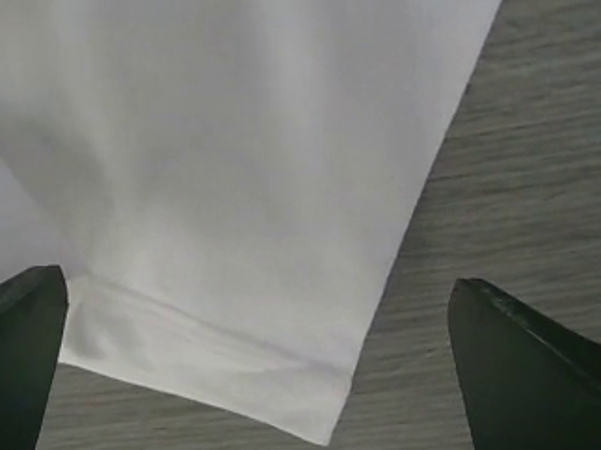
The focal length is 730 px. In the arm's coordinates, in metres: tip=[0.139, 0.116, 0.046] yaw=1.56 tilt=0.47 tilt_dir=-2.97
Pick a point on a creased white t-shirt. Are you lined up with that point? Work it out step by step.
Creased white t-shirt: at (134, 25)
Where the gripper would land: (268, 223)
Gap right in the picture ≈ -0.030 m
Gap up in the picture ≈ 0.048 m
Picture right, in the arm's axes = (cos(yaw), sin(yaw)) = (cos(1.56), sin(1.56)) = (0.011, 1.000)
Picture up, in the arm's axes = (-sin(yaw), cos(yaw)) = (-1.000, 0.011)
Move = gap right × picture right + gap up × picture up = -0.030 × (0.011, 1.000) + 0.048 × (-1.000, 0.011) = (-0.048, -0.029) m
Goal = tip + move = (0.139, 0.116) + (-0.048, -0.029) = (0.091, 0.087) m
Length of the move = √((-0.048)² + (-0.029)²) = 0.056 m
Lined up (within 0.02 m)? 0.056 ≥ 0.02, so no
